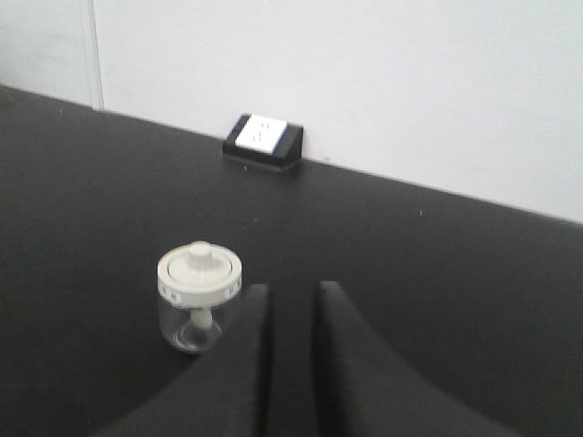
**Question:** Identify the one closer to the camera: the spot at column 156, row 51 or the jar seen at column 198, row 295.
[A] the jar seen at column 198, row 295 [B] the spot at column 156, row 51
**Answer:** [A] the jar seen at column 198, row 295

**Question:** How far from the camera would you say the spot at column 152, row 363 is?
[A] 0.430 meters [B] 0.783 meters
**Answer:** [A] 0.430 meters

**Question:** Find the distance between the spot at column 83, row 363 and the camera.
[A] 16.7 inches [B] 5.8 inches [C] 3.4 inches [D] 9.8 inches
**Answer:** [A] 16.7 inches

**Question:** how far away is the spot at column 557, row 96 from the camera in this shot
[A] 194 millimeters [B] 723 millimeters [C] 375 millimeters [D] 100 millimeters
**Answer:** [B] 723 millimeters

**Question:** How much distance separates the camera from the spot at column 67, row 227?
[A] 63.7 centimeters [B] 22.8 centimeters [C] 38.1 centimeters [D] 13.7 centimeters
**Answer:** [A] 63.7 centimeters

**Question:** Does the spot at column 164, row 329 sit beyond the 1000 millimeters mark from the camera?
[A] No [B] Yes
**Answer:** [A] No

